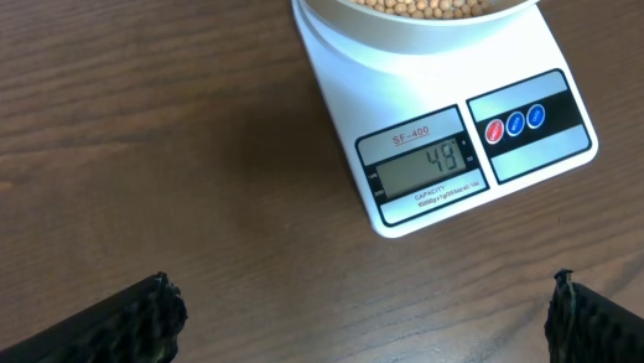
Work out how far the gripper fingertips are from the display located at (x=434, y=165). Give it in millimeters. That's about 153mm.
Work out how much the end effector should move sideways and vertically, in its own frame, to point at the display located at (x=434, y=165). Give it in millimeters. You'd move 39mm right and 35mm down.
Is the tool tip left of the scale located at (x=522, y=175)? yes
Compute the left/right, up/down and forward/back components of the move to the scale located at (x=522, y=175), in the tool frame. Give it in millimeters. The gripper should go 94mm right, 42mm down and 145mm forward.
